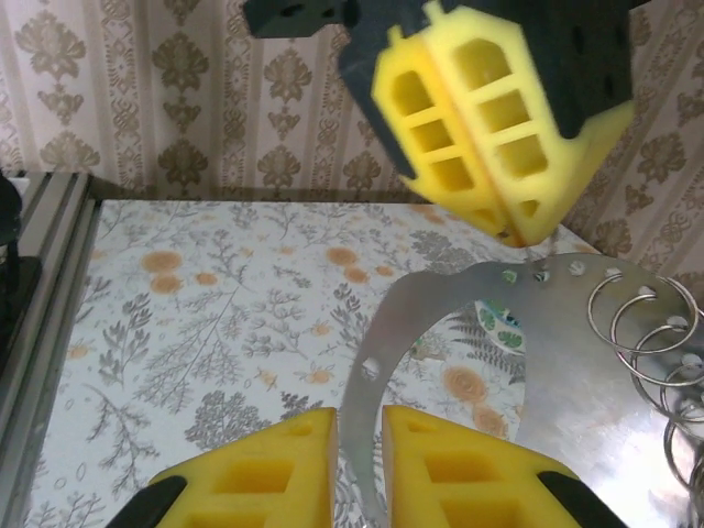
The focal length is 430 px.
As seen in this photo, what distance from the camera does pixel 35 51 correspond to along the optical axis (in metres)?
0.491

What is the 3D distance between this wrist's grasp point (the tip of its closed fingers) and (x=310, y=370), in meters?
0.283

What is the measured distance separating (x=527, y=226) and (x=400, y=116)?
0.139 ft

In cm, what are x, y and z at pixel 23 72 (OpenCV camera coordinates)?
(-38.9, -22.5, 49.9)

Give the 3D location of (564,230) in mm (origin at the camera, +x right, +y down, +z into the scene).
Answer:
(356, -56, 725)

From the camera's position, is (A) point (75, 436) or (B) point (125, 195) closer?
(A) point (75, 436)

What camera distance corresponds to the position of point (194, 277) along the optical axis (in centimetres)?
44.2

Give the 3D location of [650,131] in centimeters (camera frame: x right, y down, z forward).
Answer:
(42.7, -19.1, 61.4)

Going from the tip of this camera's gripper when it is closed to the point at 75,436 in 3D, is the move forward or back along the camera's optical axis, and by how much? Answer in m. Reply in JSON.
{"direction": "forward", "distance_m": 0.188}

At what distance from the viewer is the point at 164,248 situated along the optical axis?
1.559 ft

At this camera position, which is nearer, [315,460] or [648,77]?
[315,460]

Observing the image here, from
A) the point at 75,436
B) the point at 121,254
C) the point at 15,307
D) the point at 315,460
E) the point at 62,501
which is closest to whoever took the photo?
the point at 315,460

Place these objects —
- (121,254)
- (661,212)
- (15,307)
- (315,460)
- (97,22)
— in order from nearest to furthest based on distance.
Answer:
(315,460) → (15,307) → (121,254) → (97,22) → (661,212)

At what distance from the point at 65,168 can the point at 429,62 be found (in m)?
0.635

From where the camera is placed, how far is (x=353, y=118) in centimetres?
67.0

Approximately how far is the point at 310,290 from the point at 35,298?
250 millimetres

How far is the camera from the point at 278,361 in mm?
369

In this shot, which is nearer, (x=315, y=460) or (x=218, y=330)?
(x=315, y=460)

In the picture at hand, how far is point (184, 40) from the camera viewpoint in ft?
1.754

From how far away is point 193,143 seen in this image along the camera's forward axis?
2.001 feet

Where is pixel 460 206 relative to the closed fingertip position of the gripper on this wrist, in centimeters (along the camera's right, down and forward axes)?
(2.7, -5.1, 2.3)

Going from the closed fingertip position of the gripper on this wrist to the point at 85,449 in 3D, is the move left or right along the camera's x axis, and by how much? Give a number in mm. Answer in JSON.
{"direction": "left", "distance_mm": 177}

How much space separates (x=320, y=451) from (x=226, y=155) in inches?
24.62

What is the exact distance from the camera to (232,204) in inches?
23.15

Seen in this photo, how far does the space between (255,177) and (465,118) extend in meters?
0.610

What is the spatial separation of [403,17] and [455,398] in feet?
1.103

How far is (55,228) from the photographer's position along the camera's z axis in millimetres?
466
